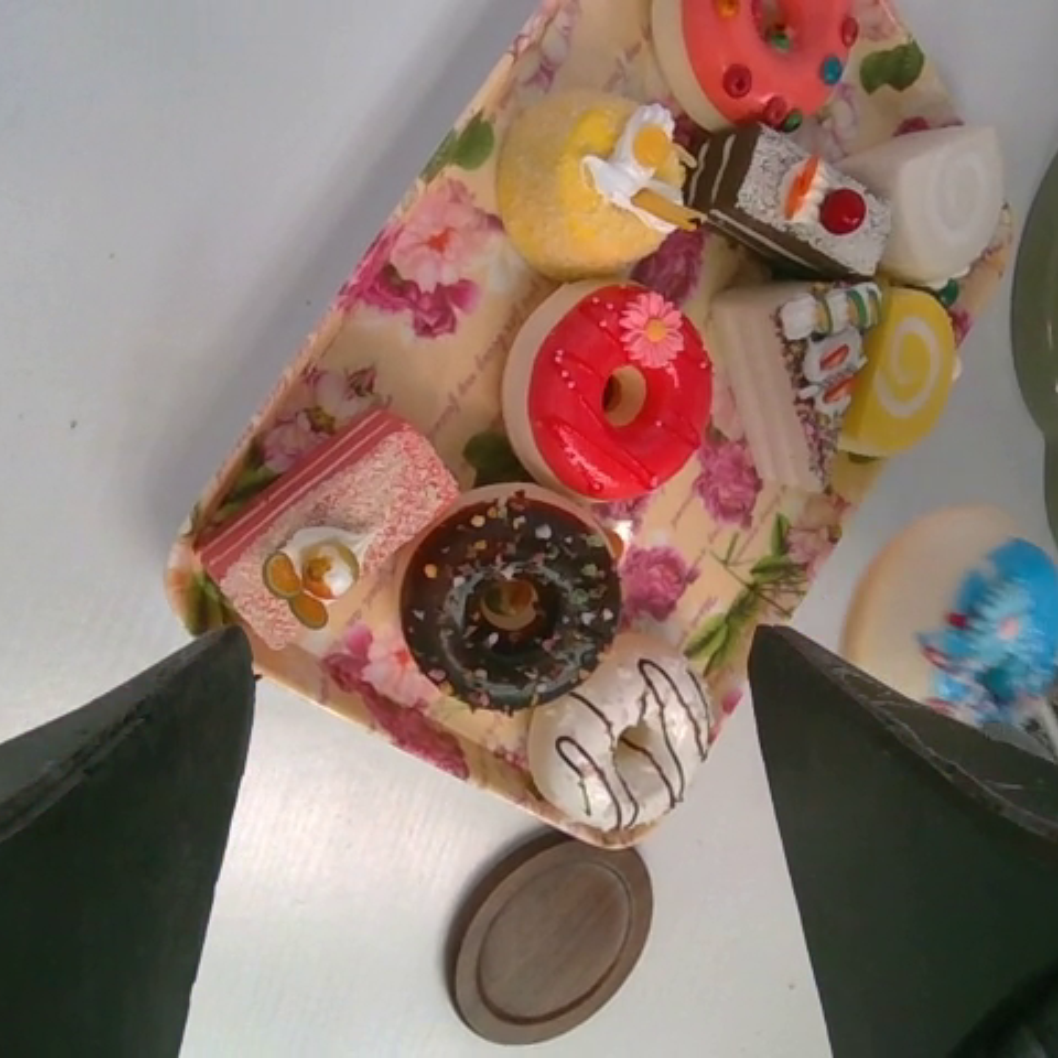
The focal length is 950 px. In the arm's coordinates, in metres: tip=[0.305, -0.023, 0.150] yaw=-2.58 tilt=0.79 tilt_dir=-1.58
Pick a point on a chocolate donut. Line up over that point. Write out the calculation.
Chocolate donut: at (510, 605)
Spot straight below the gripper: (303, 517)
Gap right in the picture ≈ 0.062 m
Gap up in the picture ≈ -0.034 m
Picture right, in the arm's axes = (cos(yaw), sin(yaw)) = (cos(-2.58), sin(-2.58)) = (-0.846, -0.533)
Picture up, in the arm's axes = (-sin(yaw), cos(yaw)) = (0.533, -0.846)
Move = gap right * picture right + gap up * picture up = 0.062 * (-0.846, -0.533) + (-0.034) * (0.533, -0.846) = (-0.071, -0.004) m
Target = tip + move = (0.305, -0.023) + (-0.071, -0.004) = (0.234, -0.027) m
Distance to move = sqrt((-0.071)^2 + (-0.004)^2) = 0.071 m
Lined up before moving (within 0.02 m)? 0.071 >= 0.02, so no
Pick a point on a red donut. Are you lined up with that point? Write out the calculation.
Red donut: at (607, 386)
Spot straight below the gripper: (303, 517)
Gap right in the picture ≈ 0.103 m
Gap up in the picture ≈ 0.026 m
Picture right, in the arm's axes = (cos(yaw), sin(yaw)) = (cos(-2.58), sin(-2.58)) = (-0.846, -0.533)
Picture up, in the arm's axes = (-sin(yaw), cos(yaw)) = (0.533, -0.846)
Move = gap right * picture right + gap up * picture up = 0.103 * (-0.846, -0.533) + 0.026 * (0.533, -0.846) = (-0.073, -0.077) m
Target = tip + move = (0.305, -0.023) + (-0.073, -0.077) = (0.232, -0.100) m
Distance to move = sqrt((-0.073)^2 + (-0.077)^2) = 0.106 m
Lined up (within 0.02 m)? 0.106 >= 0.02, so no
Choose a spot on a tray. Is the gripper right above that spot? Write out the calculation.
Tray: at (730, 541)
Spot straight below the gripper: (303, 517)
Gap right in the picture ≈ 0.173 m
Gap up in the picture ≈ -0.035 m
Picture right, in the arm's axes = (cos(yaw), sin(yaw)) = (cos(-2.58), sin(-2.58)) = (-0.846, -0.533)
Picture up, in the arm's axes = (-sin(yaw), cos(yaw)) = (0.533, -0.846)
Move = gap right * picture right + gap up * picture up = 0.173 * (-0.846, -0.533) + (-0.035) * (0.533, -0.846) = (-0.165, -0.063) m
Target = tip + move = (0.305, -0.023) + (-0.165, -0.063) = (0.140, -0.086) m
Distance to move = sqrt((-0.165)^2 + (-0.063)^2) = 0.177 m
Lined up (within 0.02 m)? 0.177 >= 0.02, so no
